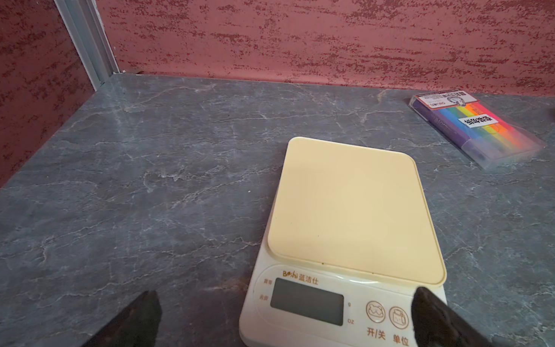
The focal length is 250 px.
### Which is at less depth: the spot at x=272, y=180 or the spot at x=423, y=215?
spot at x=423, y=215

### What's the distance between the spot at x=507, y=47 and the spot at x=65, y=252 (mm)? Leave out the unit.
618

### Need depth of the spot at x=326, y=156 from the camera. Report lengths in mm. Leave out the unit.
243

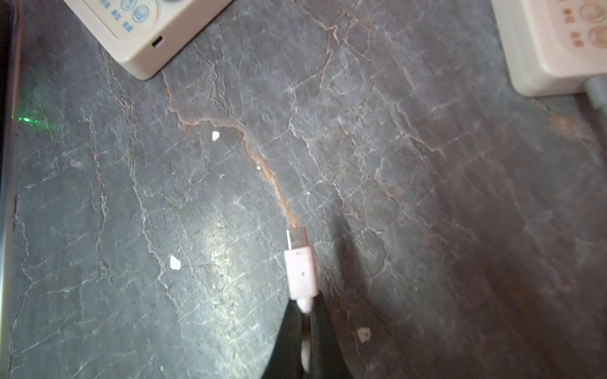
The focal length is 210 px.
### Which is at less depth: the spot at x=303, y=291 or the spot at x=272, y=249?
spot at x=303, y=291

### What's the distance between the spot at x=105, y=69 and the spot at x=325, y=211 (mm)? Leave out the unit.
197

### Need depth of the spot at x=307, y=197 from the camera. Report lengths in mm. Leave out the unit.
131

